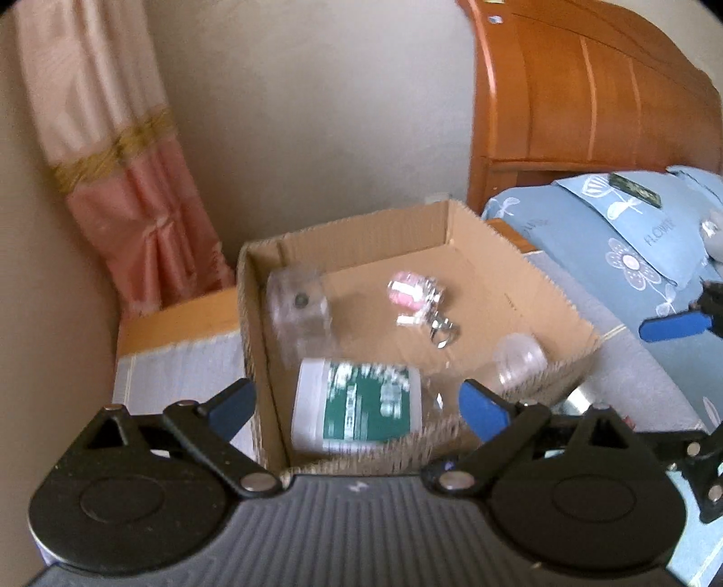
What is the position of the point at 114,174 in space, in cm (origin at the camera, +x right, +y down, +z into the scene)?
(-38.2, -20.2, 39.6)

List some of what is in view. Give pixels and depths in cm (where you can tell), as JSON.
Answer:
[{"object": "clear jar", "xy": [517, 356]}, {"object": "clear plastic container", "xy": [300, 311]}, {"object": "green-and-white bottle", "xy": [357, 406], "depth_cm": 21.0}, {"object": "open cardboard box", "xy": [361, 235], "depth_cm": 37.0}, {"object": "pink curtain", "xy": [135, 203], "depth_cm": 45.8}, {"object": "blue floral pillow", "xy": [666, 224]}]

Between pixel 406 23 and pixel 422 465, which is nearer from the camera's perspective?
pixel 422 465

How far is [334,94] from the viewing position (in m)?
0.708

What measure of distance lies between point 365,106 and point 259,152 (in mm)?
291

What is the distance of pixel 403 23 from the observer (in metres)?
0.606

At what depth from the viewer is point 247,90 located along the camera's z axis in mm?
647

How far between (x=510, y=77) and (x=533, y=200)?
0.305 meters

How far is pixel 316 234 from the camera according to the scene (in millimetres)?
352

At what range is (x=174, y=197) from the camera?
560mm

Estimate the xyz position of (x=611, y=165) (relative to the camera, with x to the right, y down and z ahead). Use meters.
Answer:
(0.787, -0.428, 0.758)

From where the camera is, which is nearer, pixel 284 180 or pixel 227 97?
pixel 227 97

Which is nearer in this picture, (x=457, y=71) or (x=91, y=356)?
(x=91, y=356)

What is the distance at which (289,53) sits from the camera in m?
0.611

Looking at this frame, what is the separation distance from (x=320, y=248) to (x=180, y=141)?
0.609 metres

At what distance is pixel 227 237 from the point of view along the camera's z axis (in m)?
0.893

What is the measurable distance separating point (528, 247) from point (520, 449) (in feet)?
1.402

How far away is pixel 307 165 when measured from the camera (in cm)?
81.8
